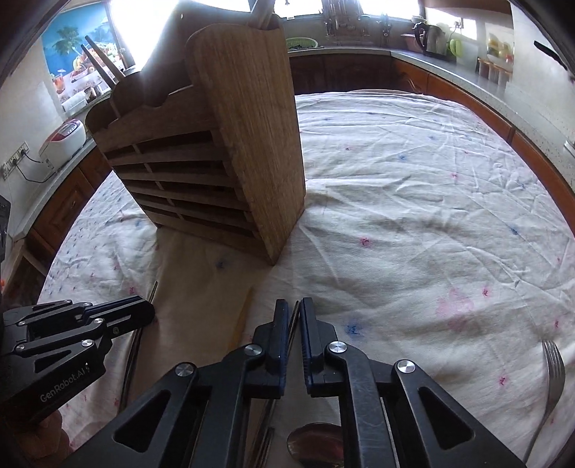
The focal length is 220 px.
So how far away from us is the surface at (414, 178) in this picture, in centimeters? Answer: The camera is 17.8 cm from the surface at (414, 178).
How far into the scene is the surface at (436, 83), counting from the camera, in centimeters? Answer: Close to 49.0 cm.
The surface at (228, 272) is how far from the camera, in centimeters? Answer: Estimated at 14.9 cm.
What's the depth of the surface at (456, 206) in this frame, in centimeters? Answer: Approximately 15.0 cm.
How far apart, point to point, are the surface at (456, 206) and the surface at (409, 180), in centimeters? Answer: Looks like 4.9 cm.
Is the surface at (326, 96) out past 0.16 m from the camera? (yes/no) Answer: Yes
